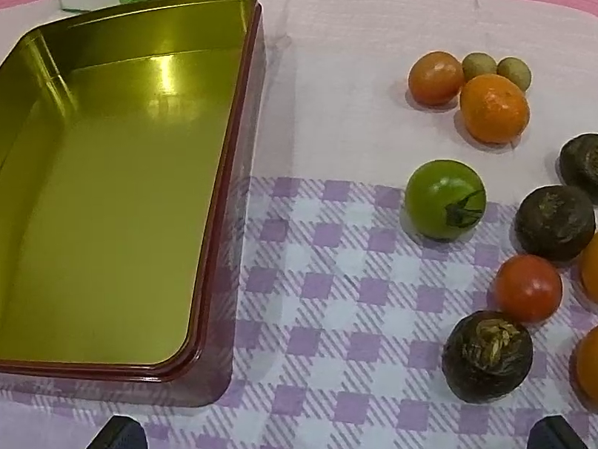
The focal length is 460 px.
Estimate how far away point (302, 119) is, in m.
0.25
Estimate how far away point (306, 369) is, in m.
0.19
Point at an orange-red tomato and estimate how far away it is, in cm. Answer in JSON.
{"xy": [435, 79], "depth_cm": 24.1}
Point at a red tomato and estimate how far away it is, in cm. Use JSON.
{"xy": [527, 289], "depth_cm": 18.0}
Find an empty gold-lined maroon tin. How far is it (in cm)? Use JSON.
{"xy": [74, 200], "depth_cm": 22.5}
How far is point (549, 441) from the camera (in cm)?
9.5
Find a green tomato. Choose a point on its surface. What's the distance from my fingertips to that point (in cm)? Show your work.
Where the fingertips would meet: pixel (336, 408), depth: about 13.1 cm
Green tomato: pixel (444, 200), depth: about 19.4 cm
Forward = object depth - fingertip depth = 19.4 - 13.1 = 6.3 cm
Right of the fingertips: about 4.7 cm
Down from the fingertips: about -7.3 cm
Total distance = sqrt(forward^2 + right^2 + down^2) = sqrt(6.3^2 + 4.7^2 + (-7.3)^2) = 10.7 cm
